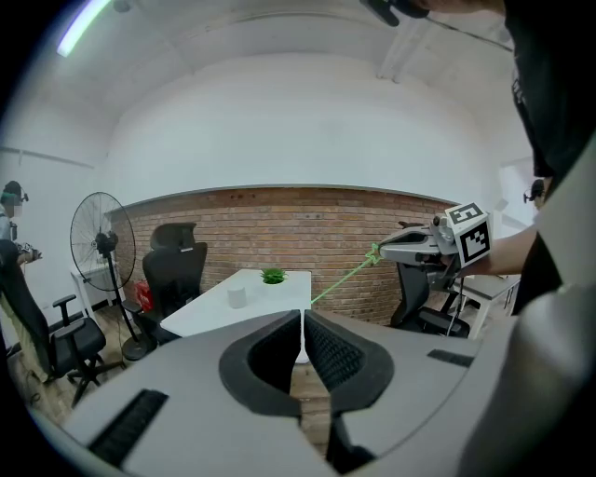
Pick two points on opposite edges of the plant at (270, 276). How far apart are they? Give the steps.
Real size: about 12.9 cm
Edges: (261, 276), (286, 276)
Apparent size = 286 - 261 = 25 px
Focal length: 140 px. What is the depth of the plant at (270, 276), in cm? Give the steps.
Depth = focal length * real size / apparent size = 140 * 12.9 / 25 = 72.2 cm
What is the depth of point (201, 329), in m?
0.416
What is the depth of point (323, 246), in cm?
116.8
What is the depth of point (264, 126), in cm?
93.4
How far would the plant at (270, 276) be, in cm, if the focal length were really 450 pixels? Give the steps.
Depth = focal length * real size / apparent size = 450 * 12.9 / 25 = 232.2 cm
